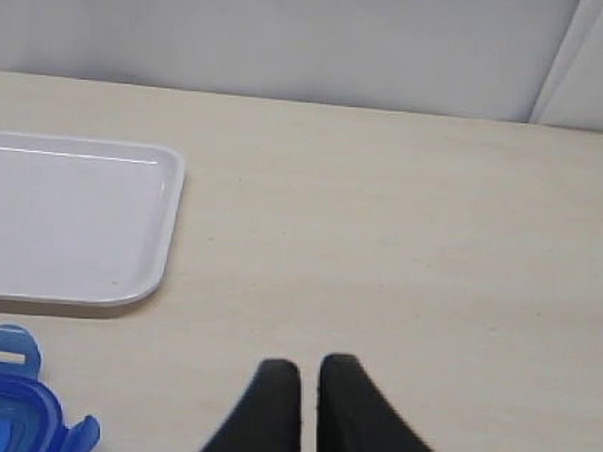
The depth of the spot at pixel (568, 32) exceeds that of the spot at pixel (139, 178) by 15.3 cm.
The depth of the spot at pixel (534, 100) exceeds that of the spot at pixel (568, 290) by 24.4 cm.
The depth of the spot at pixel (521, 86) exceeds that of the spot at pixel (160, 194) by 20.1 cm.
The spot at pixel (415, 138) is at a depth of 67.3 cm.
